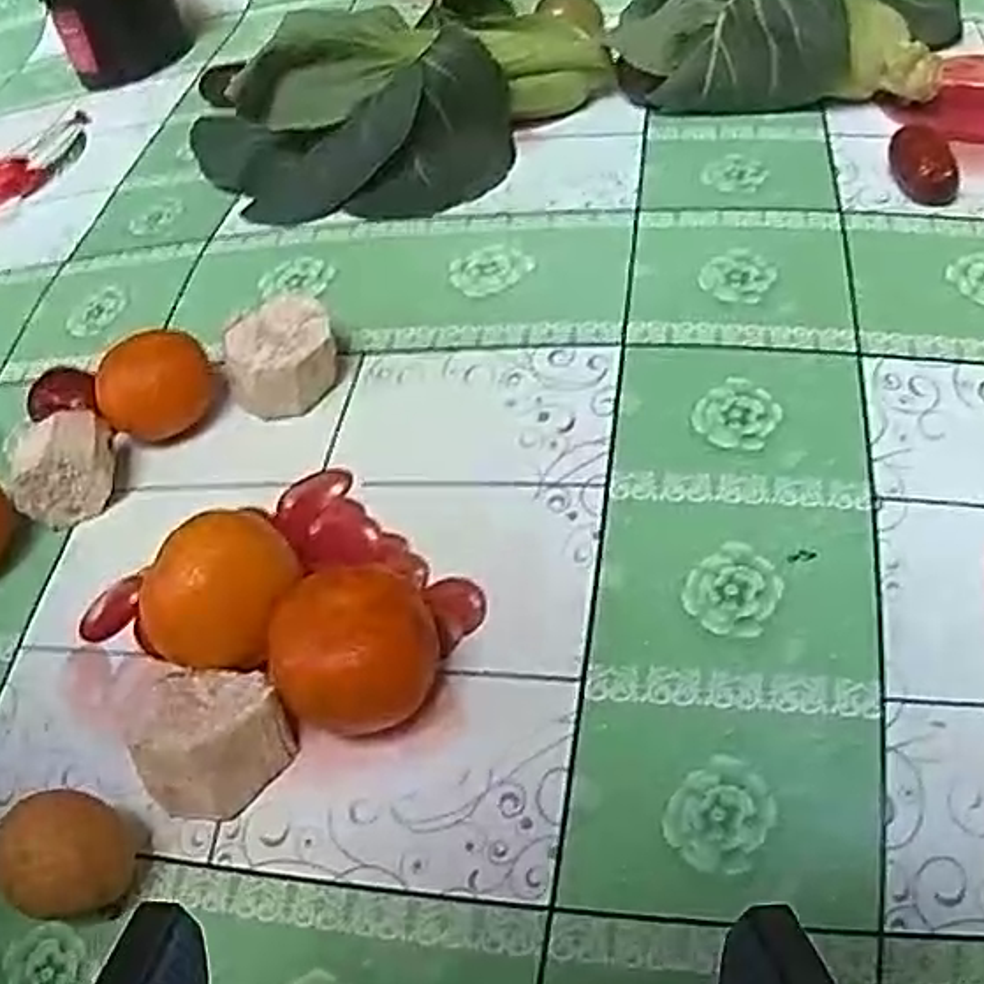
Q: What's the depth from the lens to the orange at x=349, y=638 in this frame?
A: ~19.8 centimetres
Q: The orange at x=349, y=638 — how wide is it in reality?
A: ~3.3 centimetres
